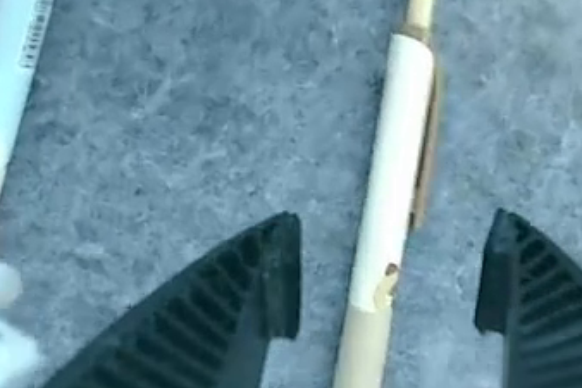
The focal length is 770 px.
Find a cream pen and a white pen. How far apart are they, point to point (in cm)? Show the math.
Cream pen: pixel (405, 107), depth ≈ 17.8 cm
White pen: pixel (2, 71), depth ≈ 17.7 cm
Offset in the image plane ≈ 9.2 cm
Depth offset = 17.8 - 17.7 = 0.1 cm
Total distance = √(offset in the image plane² + depth offset²) = √(9.2² + 0.1²) = 9.2 cm
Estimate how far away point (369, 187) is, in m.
0.182
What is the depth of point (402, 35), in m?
0.180
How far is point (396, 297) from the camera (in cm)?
18.7
